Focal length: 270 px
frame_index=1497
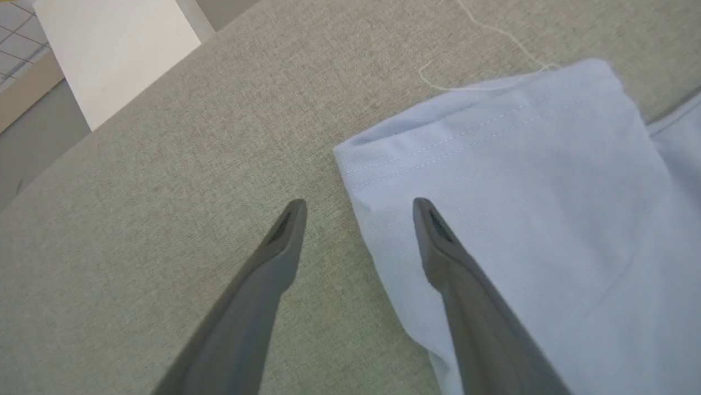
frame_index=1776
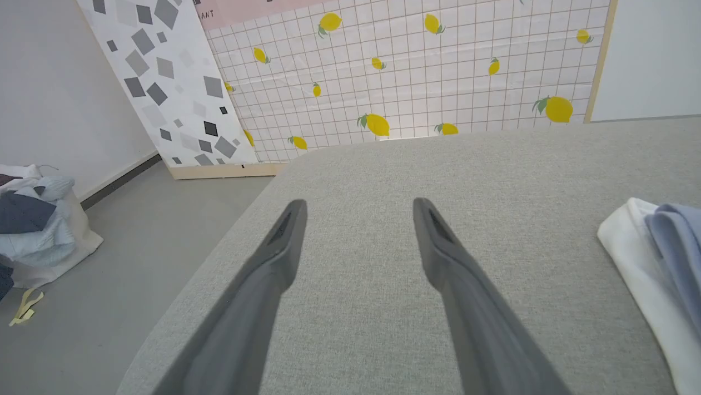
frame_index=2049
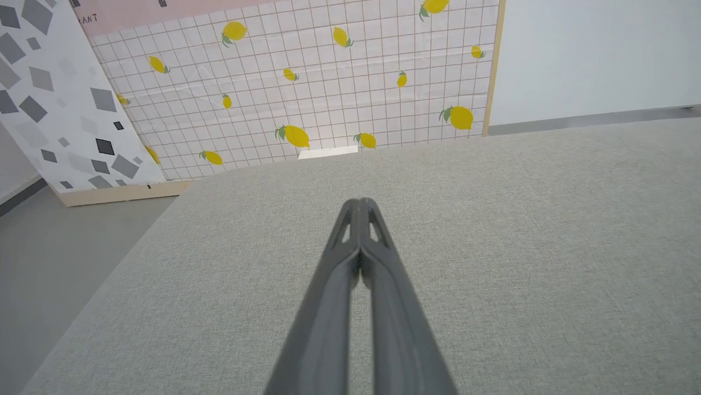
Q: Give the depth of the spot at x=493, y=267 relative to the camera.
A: approximately 24.4 centimeters
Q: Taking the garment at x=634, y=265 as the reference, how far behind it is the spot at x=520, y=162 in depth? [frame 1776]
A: approximately 14.8 centimeters
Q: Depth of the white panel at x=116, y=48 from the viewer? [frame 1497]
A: approximately 38.8 centimeters
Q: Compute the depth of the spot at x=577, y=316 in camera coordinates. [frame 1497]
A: approximately 12.2 centimeters
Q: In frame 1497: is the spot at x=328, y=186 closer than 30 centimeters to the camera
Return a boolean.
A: true
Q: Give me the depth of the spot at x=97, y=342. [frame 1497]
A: approximately 14.6 centimeters
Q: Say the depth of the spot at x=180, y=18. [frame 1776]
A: approximately 90.2 centimeters
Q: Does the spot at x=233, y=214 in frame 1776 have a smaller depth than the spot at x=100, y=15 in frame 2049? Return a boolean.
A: false
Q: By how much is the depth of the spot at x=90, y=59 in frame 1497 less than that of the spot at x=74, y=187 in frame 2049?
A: 72.0 centimeters
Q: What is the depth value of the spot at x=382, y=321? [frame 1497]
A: approximately 12.9 centimeters
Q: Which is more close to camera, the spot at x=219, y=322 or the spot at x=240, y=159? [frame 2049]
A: the spot at x=219, y=322
